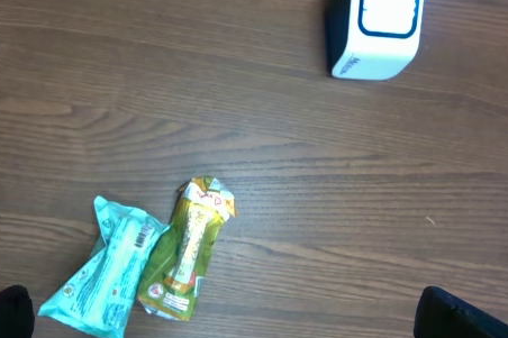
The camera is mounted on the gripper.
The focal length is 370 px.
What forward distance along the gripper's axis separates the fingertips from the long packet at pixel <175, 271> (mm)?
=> That'd be 205 millimetres.
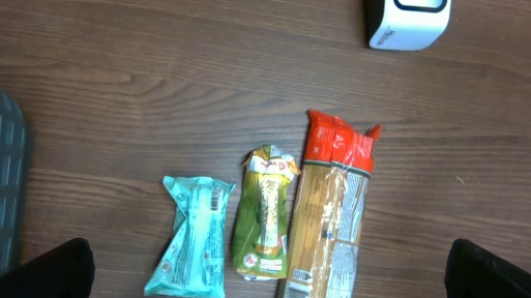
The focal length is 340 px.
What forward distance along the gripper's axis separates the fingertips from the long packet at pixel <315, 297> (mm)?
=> That'd be 170 millimetres.
